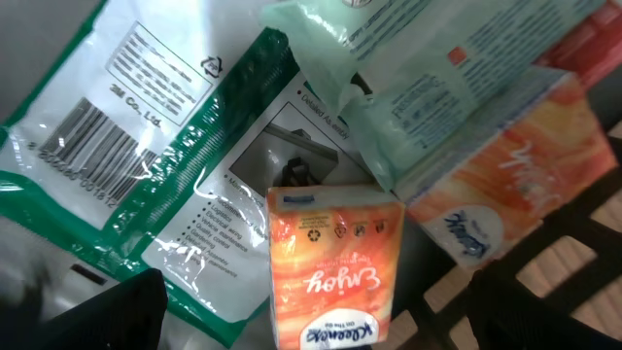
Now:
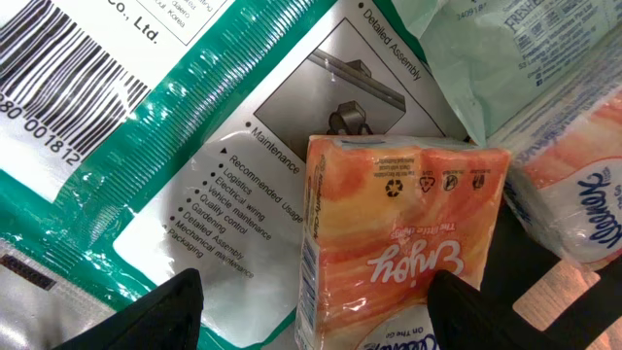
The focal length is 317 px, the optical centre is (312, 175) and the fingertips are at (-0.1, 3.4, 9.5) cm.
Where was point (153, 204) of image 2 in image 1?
[165, 230]
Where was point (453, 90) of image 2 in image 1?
[367, 153]
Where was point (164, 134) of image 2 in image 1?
[170, 184]
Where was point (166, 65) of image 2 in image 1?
[167, 140]
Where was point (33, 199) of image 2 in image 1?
[88, 229]
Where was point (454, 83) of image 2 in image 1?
[367, 147]
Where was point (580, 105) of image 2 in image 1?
[446, 168]
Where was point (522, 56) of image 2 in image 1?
[407, 133]
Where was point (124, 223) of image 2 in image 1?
[147, 242]
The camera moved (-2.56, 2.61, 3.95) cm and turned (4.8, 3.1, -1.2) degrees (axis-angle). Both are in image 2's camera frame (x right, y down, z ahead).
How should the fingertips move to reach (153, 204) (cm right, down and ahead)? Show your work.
Same point in image 1: (165, 230)
Lens distortion: small
Without the rotation = (165, 230) rotated by (-4.8, -3.1, 1.2) degrees = (139, 256)
Shift in y = 256 - 204 = 52 px
Pixels from centre = 256 - 175 = 81 px
Depth = (focal length × move down - pixels from centre × move ahead) / shift = (317 × 2.61 - 81 × 3.95) / 52 = (827.37 - 319.95) / 52 = 507.42 / 52 = 9.8 cm
Right of the camera = (x - centre x) × depth / focal length = (153 - 312) × 9.8 / 317 = -4.9 cm
Down from the camera = (y - centre y) × depth / focal length = (204 - 175) × 9.8 / 317 = 0.9 cm
From the fingertips = (right, down, depth) - fingertips = (-4.9, 0.9, 9.8) - (-0.1, 3.4, 9.5) = (-4.8, -2.5, 0.3) cm
Between the fingers? no
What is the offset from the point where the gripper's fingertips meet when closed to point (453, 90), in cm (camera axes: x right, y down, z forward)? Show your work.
Same point in image 1: (367, 153)
Lens distortion: small
Without the rotation = (367, 153) rotated by (-4.8, -3.1, 1.2) degrees = (350, 181)
Shift in x = 350 - 453 = -103 px
Pixels from centre = 350 - 312 = 38 px
Depth = (focal length × move right - pixels from centre × move ahead) / shift = (317 × (-2.56) - 38 × 3.95) / (-103) = (-811.52 - 150.1) / (-103) = -961.62 / (-103) = 9.3 cm
Right of the camera = (x - centre x) × depth / focal length = (453 - 312) × 9.3 / 317 = 4.1 cm
Down from the camera = (y - centre y) × depth / focal length = (90 - 175) × 9.3 / 317 = -2.5 cm
From the fingertips = (right, down, depth) - fingertips = (4.1, -2.5, 9.3) - (-0.1, 3.4, 9.5) = (4.2, -5.9, -0.2) cm
Between the fingers? no
